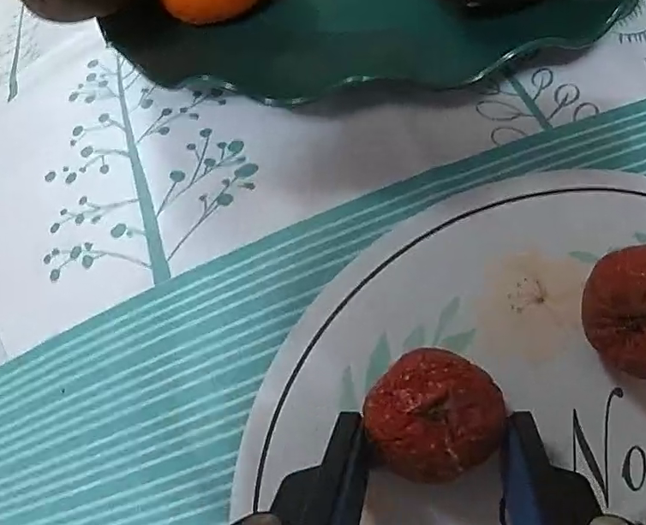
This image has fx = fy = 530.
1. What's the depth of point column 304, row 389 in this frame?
0.13 m
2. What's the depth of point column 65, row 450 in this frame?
0.14 m
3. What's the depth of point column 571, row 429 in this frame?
0.12 m
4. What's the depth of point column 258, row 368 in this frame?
0.14 m
